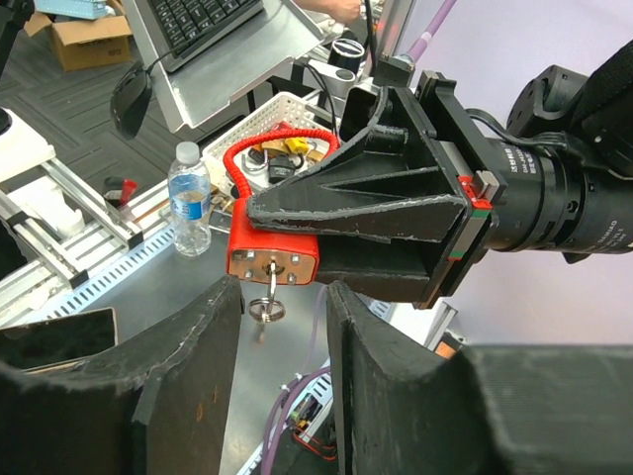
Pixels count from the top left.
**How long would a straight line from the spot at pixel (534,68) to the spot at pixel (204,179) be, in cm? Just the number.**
45

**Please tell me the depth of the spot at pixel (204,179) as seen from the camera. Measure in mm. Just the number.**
633

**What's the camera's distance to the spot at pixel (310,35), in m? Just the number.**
0.46

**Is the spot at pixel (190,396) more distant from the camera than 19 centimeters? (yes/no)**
No

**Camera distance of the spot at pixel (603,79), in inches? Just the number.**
8

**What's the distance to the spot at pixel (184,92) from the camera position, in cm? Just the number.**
49

